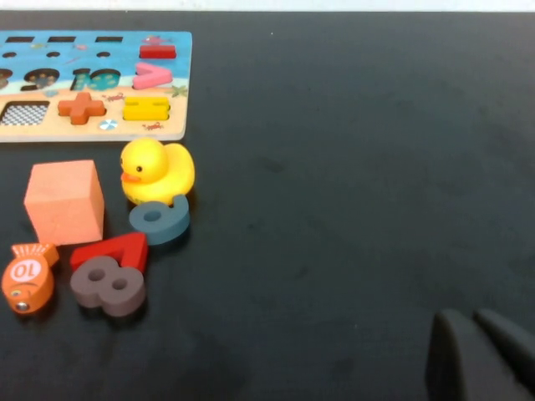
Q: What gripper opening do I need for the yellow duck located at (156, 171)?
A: 47 mm
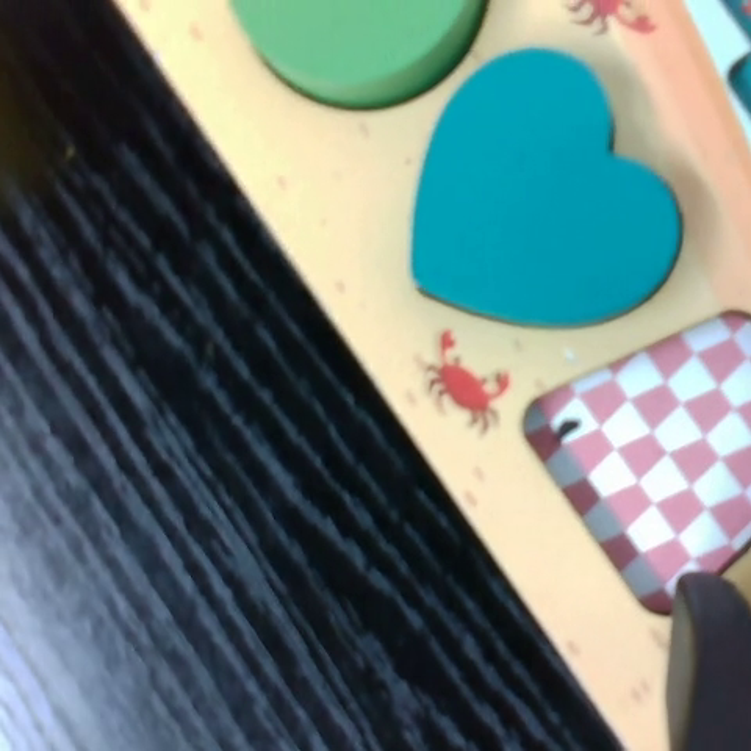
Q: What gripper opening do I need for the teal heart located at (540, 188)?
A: 34 mm
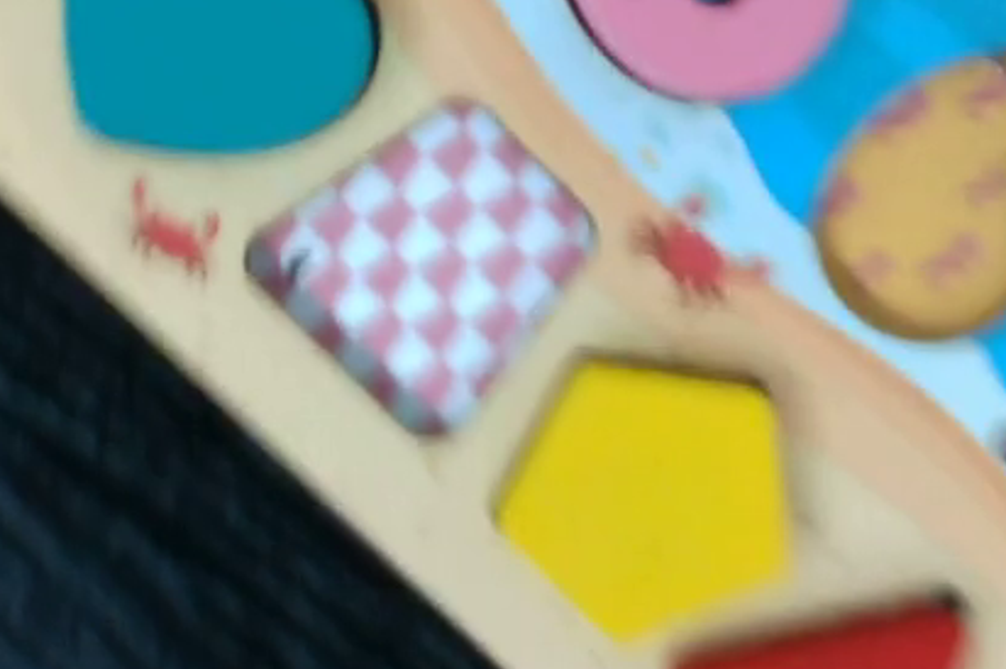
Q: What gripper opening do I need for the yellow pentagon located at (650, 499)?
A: 36 mm
